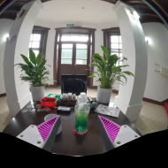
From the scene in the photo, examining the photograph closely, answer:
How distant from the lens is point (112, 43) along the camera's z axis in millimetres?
3010

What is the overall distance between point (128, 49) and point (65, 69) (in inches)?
118.41

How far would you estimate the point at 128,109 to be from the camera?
118.1 centimetres

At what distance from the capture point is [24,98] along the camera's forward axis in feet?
3.895

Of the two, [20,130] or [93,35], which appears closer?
[20,130]

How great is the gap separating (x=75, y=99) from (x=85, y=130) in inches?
15.36

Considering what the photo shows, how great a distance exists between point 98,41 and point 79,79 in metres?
2.707

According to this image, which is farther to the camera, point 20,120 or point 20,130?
point 20,120

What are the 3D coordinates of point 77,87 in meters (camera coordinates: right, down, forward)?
(-0.104, 0.062, 1.219)

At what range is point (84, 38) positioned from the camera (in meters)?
3.310

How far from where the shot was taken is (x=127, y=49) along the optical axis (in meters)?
1.168

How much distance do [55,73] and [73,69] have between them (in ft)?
2.971

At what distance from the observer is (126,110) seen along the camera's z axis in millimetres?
1187

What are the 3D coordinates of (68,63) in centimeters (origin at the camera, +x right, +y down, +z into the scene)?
(-73.1, -100.4, 357.2)

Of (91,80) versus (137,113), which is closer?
(137,113)

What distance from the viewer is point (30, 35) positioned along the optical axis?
1.140 meters

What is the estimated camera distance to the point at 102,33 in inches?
116.23
